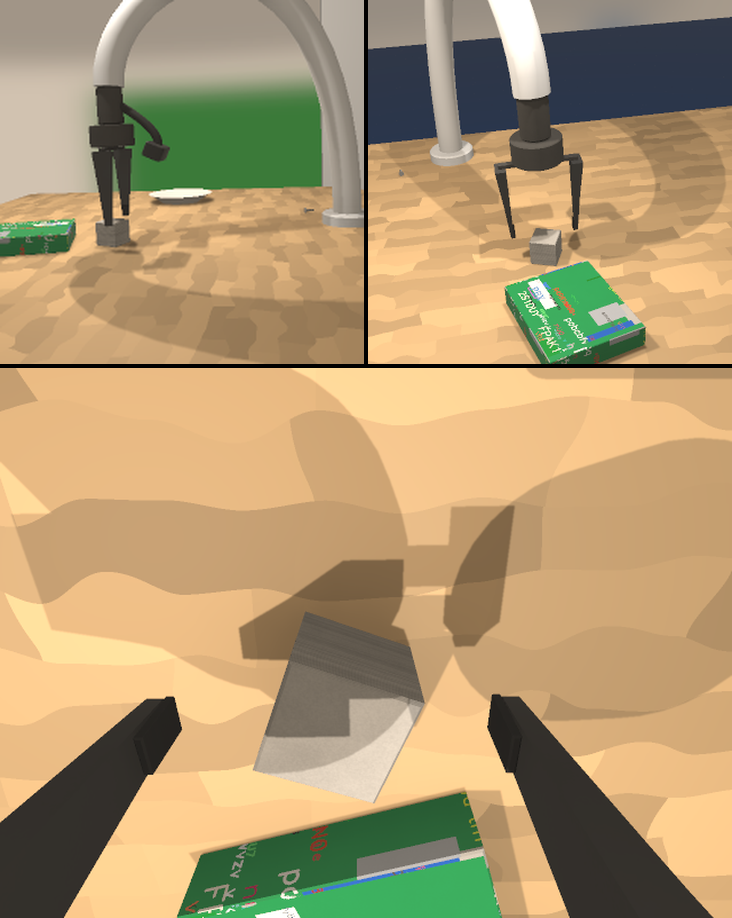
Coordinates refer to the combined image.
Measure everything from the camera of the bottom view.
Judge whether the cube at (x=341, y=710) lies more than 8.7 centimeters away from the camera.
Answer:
Yes.
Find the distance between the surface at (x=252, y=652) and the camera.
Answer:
Somewhere near 15.3 centimeters.
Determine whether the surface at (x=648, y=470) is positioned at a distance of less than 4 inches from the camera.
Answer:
No.
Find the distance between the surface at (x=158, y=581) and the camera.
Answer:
I'd say 14.2 centimeters.
